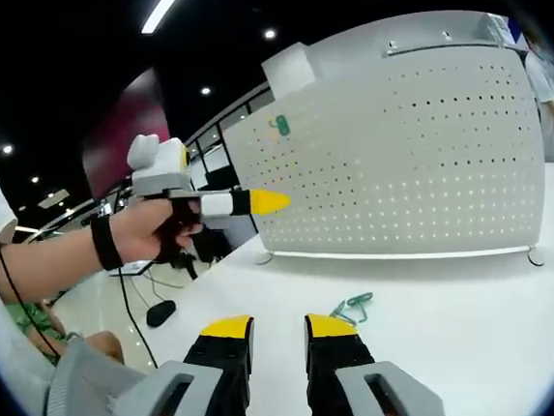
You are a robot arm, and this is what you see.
Query: Less than 20 cm between the lens and the spot at pixel (410, 252)? True or false?
Result: False.
Query: Please tell me the depth of the spot at pixel (363, 182) as seen from the camera. Report lengths in cm.
Result: The distance between the lens and the spot at pixel (363, 182) is 35.2 cm.
Query: How far does the camera sit from the spot at pixel (242, 113)? Report lengths in cm.
Result: The range from the camera to the spot at pixel (242, 113) is 398.0 cm.
Query: Which is nearest the camera out of the spot at pixel (366, 154) and the spot at pixel (375, 94)?
Result: Measured from the camera, the closer of the spot at pixel (366, 154) and the spot at pixel (375, 94) is the spot at pixel (375, 94).
Query: how far apart the spot at pixel (363, 182) and the spot at pixel (375, 94)
Report lengths in cm.
Result: Straight-line distance, the spot at pixel (363, 182) to the spot at pixel (375, 94): 16.3 cm.
